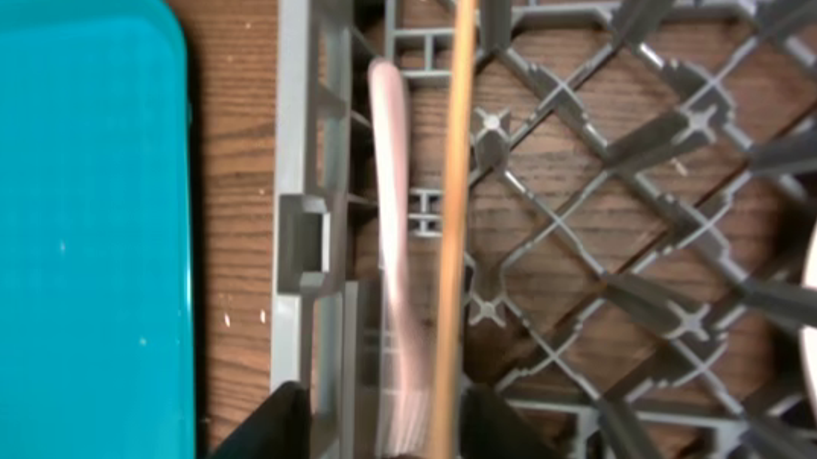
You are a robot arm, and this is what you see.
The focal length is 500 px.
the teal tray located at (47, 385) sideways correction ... left 19.4 cm
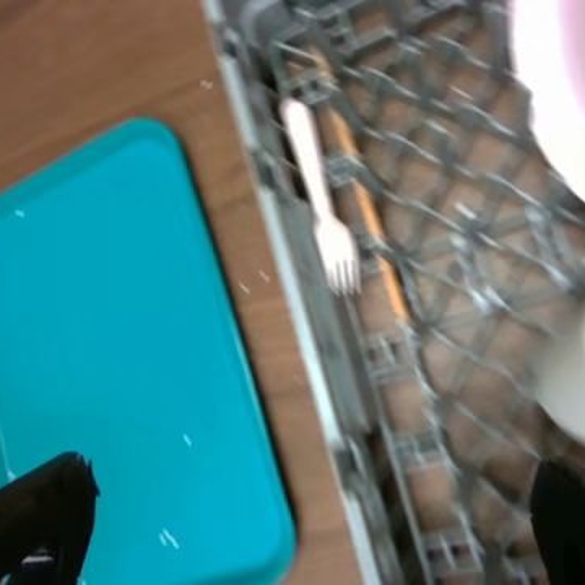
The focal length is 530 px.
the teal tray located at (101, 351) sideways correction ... left 19.6 cm
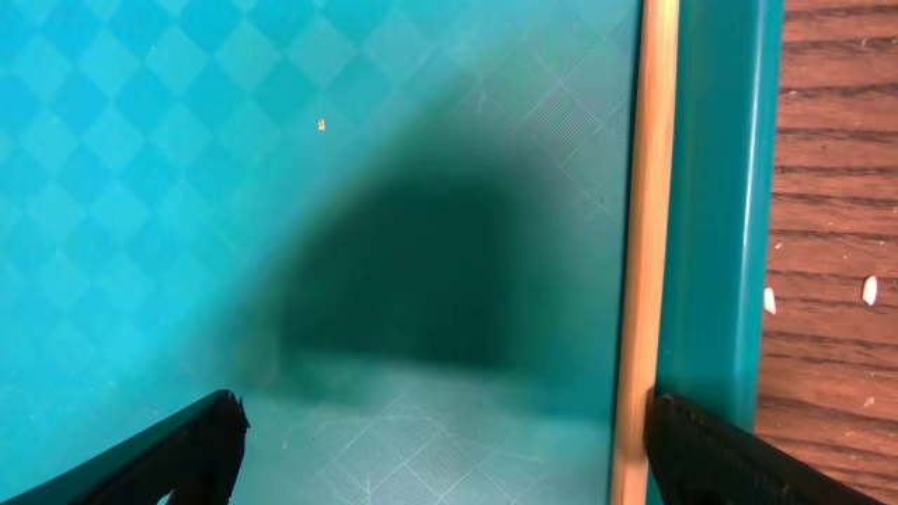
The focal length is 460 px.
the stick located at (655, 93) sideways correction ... right 4.4 cm
